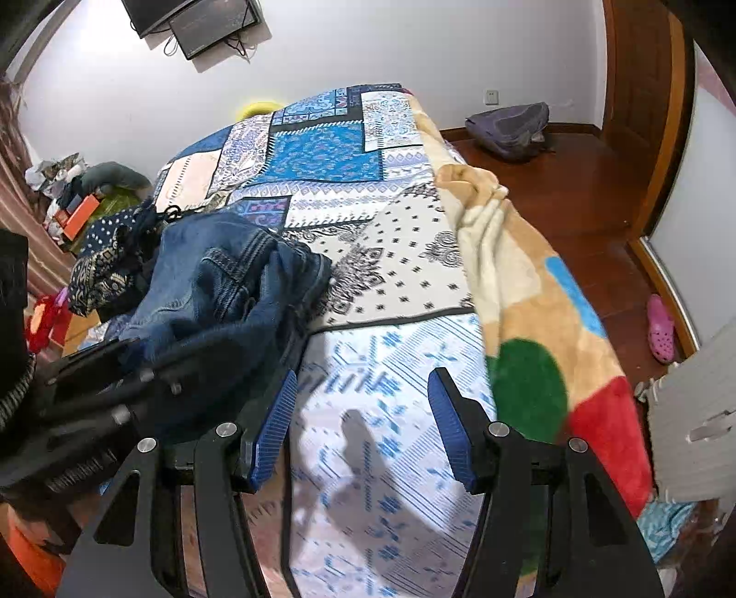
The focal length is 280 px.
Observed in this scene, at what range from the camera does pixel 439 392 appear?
103mm

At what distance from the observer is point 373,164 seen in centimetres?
46.4

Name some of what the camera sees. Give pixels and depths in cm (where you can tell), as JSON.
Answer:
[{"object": "bedspread", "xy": [368, 258], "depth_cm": 26.0}, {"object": "grey bag", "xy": [511, 124], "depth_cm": 98.8}, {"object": "fleece blanket", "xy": [529, 322], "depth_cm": 18.8}, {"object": "pink shoe", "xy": [660, 328]}, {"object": "jeans", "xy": [220, 285], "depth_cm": 18.4}]

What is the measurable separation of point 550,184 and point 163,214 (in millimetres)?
1448

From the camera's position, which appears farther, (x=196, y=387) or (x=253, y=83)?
(x=253, y=83)

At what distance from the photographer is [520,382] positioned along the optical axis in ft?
0.520

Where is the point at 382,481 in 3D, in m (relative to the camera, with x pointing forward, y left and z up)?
(0.138, -0.013, -0.099)

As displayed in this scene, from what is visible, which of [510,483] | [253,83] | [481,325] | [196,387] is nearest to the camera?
[510,483]

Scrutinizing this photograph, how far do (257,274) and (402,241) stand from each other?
5.16 inches

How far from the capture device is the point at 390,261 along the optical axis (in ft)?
0.810

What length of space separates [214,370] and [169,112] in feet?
5.486

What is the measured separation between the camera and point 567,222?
0.879 meters

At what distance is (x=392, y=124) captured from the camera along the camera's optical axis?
20.78 inches

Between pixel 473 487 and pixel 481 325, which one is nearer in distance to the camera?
pixel 473 487

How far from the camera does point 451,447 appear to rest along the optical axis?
8.2cm

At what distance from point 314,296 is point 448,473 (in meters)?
0.170

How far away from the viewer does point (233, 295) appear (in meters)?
0.188

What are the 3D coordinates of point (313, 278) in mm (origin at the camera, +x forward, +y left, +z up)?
(240, 39, 23)
